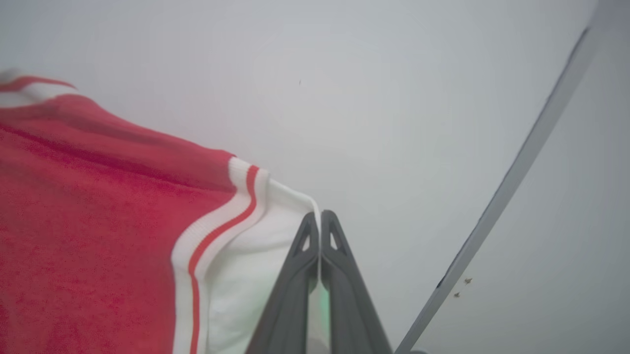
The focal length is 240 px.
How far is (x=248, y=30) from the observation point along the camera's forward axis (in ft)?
0.659

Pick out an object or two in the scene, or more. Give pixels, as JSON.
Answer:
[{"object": "garment", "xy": [98, 225]}, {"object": "grey edge strip", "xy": [516, 177]}]

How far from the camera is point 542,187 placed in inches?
11.19

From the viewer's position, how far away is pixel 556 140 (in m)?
0.257

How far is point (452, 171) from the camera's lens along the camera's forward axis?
0.842 feet

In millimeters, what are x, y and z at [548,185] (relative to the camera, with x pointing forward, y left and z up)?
(284, -284, -12)

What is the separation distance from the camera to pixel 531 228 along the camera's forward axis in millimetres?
305

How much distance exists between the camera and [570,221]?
0.306m

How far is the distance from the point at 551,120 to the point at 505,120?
57 mm

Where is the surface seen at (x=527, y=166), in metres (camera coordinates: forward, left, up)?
(0.271, -0.245, 0.010)

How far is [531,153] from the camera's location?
0.267m

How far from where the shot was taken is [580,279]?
0.349 metres
